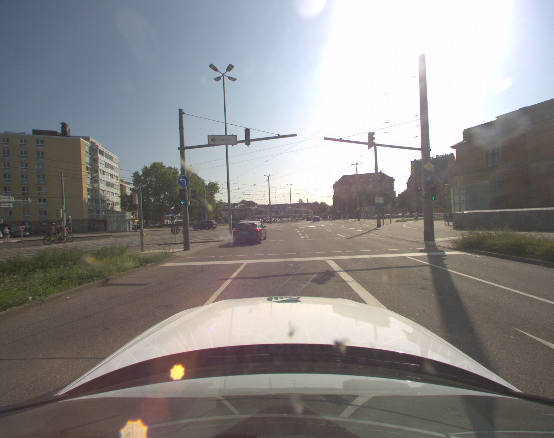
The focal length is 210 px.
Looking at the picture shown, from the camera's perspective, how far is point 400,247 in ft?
33.8

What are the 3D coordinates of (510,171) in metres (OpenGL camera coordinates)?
(28.81, 5.77, -26.01)

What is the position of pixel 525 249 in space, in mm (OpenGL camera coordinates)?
(8053, -1021, -6829)

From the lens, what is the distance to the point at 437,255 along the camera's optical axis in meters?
7.89

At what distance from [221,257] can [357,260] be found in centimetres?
531

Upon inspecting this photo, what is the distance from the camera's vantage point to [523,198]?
82.6ft

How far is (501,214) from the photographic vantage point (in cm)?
1466

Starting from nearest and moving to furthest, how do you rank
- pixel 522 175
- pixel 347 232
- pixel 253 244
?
pixel 253 244 < pixel 347 232 < pixel 522 175

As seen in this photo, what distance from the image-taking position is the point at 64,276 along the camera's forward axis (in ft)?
16.8

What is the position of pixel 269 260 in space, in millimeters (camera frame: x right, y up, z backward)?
(-407, -1558, -7628)

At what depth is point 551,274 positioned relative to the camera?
5.16 m

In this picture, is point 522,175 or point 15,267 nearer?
point 15,267

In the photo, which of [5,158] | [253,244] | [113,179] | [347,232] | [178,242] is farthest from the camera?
[113,179]

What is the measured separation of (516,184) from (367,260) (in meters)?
32.3

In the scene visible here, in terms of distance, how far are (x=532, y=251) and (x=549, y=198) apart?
27.4m

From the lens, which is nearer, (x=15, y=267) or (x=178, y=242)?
(x=15, y=267)

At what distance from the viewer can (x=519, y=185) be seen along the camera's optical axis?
2537cm

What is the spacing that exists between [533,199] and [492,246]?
26589 mm

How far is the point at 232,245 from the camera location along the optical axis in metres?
12.5

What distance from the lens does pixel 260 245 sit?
12098 millimetres

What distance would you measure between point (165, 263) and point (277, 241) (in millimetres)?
8137

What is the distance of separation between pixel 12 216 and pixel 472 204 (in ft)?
278
